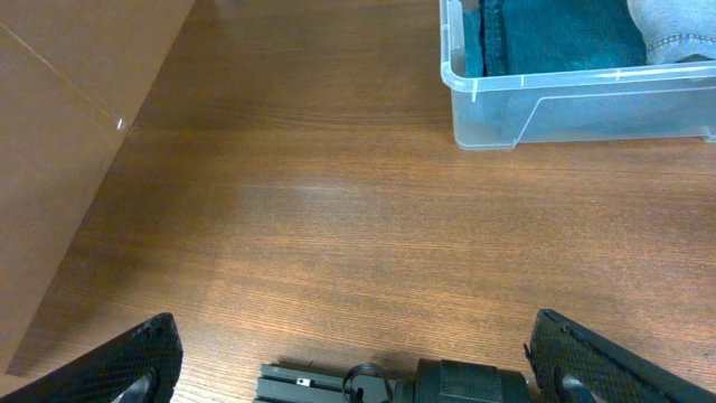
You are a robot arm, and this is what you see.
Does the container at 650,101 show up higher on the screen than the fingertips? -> Yes.
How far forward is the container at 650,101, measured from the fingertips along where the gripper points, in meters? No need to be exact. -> 0.29 m in the pointing direction.
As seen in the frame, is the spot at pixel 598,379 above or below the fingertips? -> The spot at pixel 598,379 appears below the fingertips in the frame.
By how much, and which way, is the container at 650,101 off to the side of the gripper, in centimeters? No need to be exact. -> My estimate is 29 cm right.
